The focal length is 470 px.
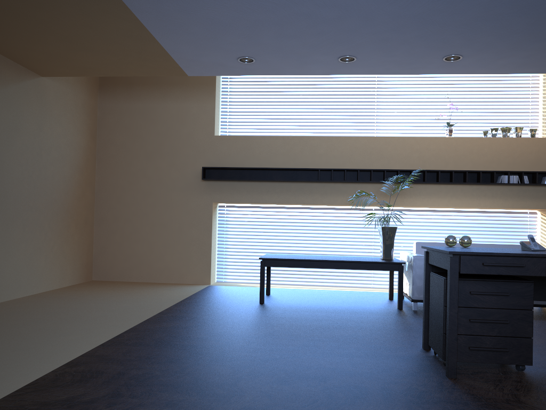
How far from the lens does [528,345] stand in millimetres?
3458

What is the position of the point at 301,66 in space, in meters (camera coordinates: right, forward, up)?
(0.36, 5.92, 1.88)

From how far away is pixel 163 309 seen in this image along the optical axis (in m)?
5.65

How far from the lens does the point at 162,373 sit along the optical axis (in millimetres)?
3253

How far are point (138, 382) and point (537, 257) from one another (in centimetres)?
282

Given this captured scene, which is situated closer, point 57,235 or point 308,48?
point 308,48

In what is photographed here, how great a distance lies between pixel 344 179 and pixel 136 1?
14.7 feet

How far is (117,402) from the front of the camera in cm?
272

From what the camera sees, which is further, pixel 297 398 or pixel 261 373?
pixel 261 373

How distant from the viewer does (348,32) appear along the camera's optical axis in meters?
4.84

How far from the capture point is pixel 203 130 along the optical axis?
26.5 ft

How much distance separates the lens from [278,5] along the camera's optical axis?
14.0 feet

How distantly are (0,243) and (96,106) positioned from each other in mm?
3300

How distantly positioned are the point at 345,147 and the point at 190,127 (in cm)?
267

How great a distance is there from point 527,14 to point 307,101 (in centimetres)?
431

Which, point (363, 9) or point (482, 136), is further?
point (482, 136)

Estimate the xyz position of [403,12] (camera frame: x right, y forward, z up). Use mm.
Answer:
(1198, 4342, 1885)

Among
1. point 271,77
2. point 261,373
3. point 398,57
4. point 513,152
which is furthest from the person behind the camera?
point 271,77

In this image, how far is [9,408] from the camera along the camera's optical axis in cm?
260

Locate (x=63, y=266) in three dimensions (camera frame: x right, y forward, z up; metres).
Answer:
(-3.22, 7.28, -0.75)

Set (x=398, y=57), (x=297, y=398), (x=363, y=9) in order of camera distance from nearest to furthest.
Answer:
(x=297, y=398) → (x=363, y=9) → (x=398, y=57)

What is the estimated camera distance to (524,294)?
3.47 metres

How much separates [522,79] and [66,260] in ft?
26.2
